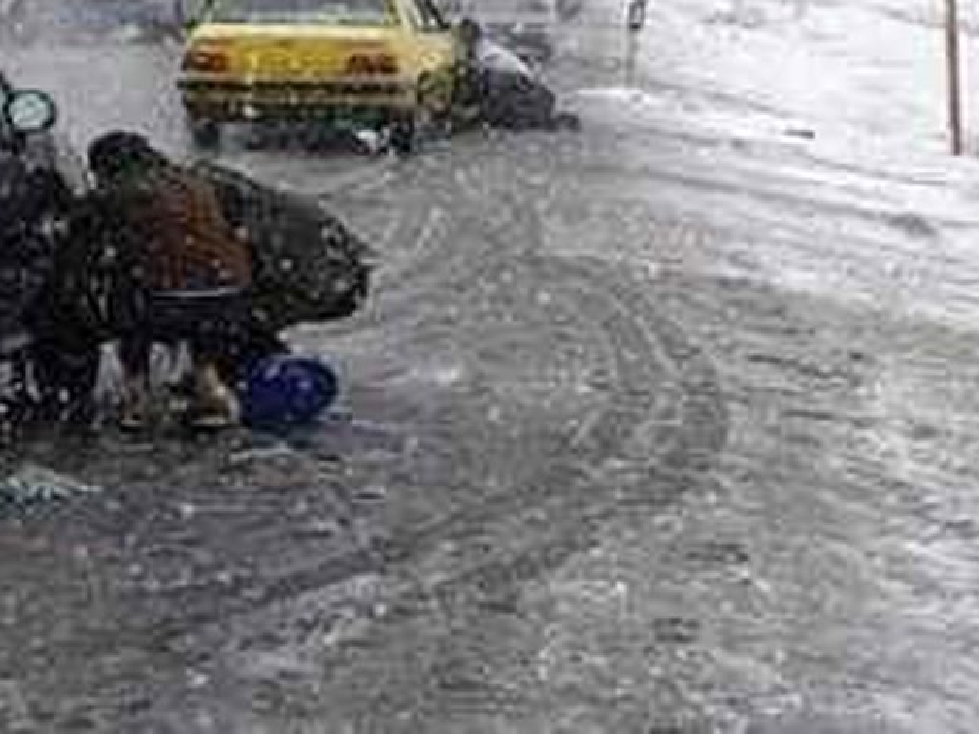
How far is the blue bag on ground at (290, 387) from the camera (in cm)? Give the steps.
Endpoints: (240, 391), (339, 391)
True size: about 36.1 cm
Size in the image = 339 - 240 = 99 px
Focal length: about 2550 px
Depth = focal length * true size / size in the image = 2550 * 36.1 / 99 = 929.8 cm
